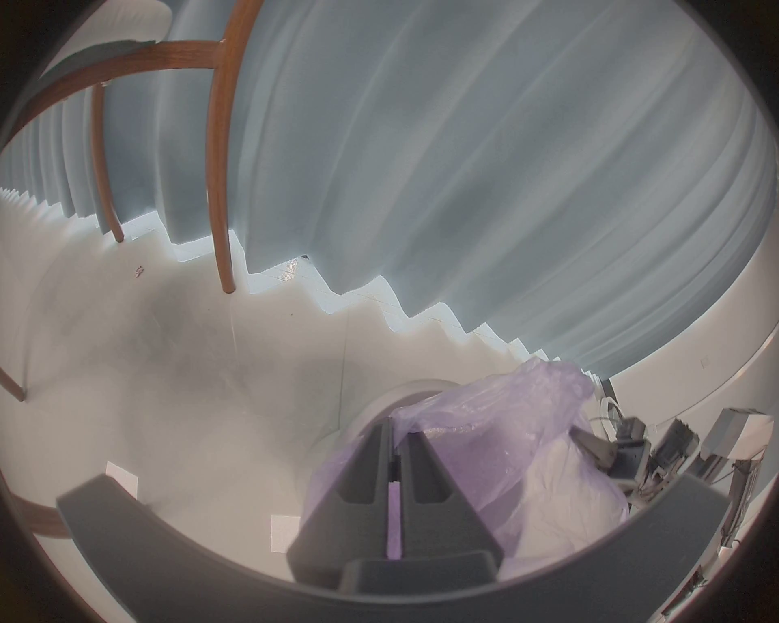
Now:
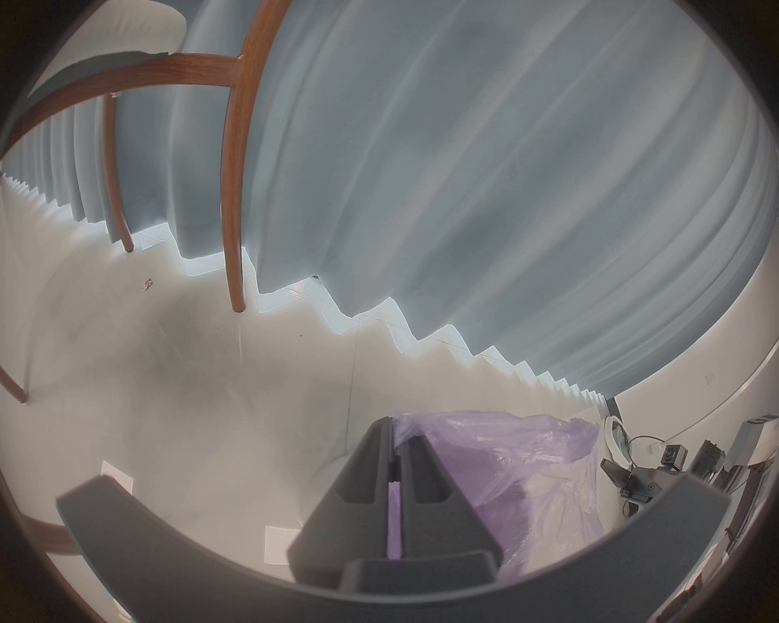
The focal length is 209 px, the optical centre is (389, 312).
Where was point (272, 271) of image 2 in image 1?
[260, 251]
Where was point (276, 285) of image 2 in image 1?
[265, 265]
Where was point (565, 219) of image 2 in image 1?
[553, 190]
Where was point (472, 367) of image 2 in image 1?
[466, 345]
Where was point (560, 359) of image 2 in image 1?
[554, 337]
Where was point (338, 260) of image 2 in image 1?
[327, 238]
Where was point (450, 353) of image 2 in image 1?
[443, 331]
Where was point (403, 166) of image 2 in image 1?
[386, 139]
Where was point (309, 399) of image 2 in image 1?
[302, 378]
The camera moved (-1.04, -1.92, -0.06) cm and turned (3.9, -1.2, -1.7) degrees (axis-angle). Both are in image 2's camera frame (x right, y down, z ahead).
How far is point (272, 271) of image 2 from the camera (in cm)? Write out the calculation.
Match in image 1: (260, 251)
Lens distortion: too large to triangulate
Estimated depth ≈ 35.3 cm
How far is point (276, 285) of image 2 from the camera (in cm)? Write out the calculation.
Match in image 1: (265, 265)
Lens distortion: too large to triangulate
Estimated depth ≈ 39.2 cm
